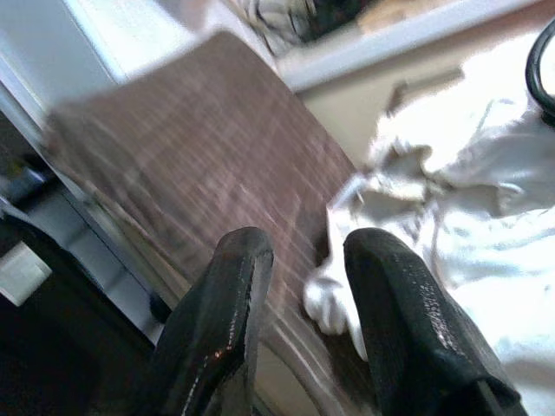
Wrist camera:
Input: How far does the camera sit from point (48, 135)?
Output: about 0.283 m
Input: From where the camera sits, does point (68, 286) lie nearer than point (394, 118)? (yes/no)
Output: no
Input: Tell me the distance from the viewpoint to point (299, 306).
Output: about 0.374 m
